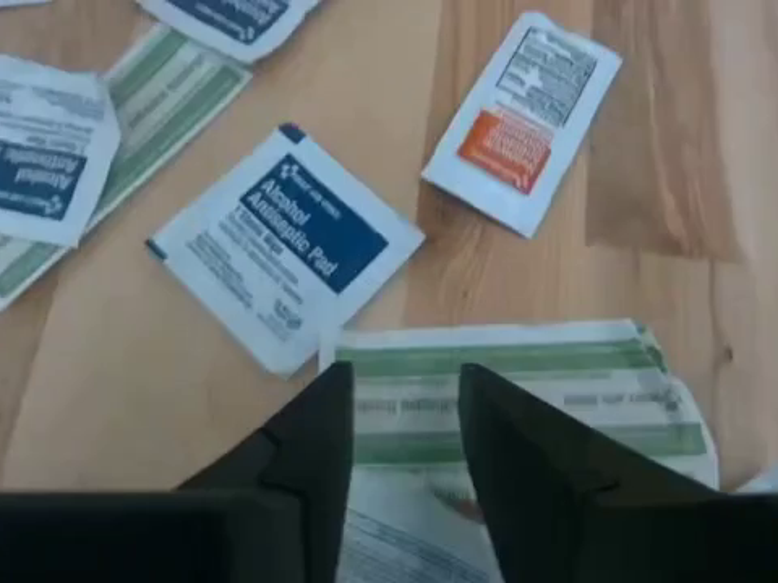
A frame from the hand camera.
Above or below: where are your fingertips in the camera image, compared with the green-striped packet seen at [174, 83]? below
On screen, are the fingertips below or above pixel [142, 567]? above
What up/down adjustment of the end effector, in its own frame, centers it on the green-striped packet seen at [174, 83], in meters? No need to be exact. up 0.06
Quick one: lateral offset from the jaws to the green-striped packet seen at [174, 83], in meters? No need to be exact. left 0.06
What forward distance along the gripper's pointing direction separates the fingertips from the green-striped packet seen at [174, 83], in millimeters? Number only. 62
